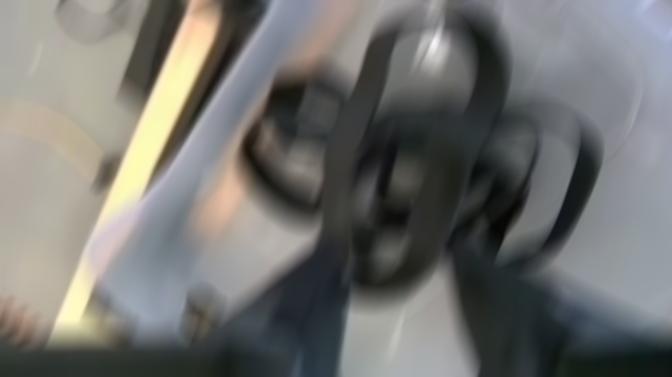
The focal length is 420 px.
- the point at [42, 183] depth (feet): 4.8
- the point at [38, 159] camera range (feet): 4.7
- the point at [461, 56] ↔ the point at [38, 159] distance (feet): 5.4
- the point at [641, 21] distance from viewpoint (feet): 0.5
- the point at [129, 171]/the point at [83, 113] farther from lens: point at [83, 113]
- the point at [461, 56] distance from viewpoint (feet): 0.6
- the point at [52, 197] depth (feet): 4.9
